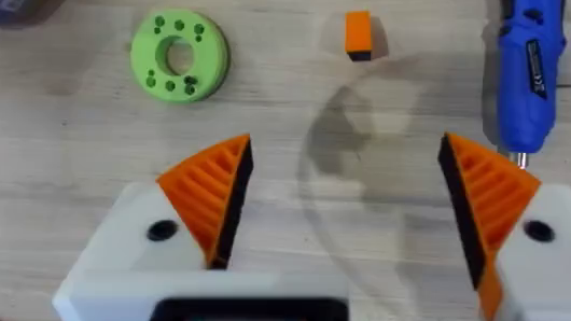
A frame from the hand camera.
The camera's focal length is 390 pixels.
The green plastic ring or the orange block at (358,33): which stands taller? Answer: orange block
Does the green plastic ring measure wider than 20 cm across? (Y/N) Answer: N
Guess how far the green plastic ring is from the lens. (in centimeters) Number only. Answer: 37.0
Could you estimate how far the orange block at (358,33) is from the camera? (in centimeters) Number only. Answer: 30.5
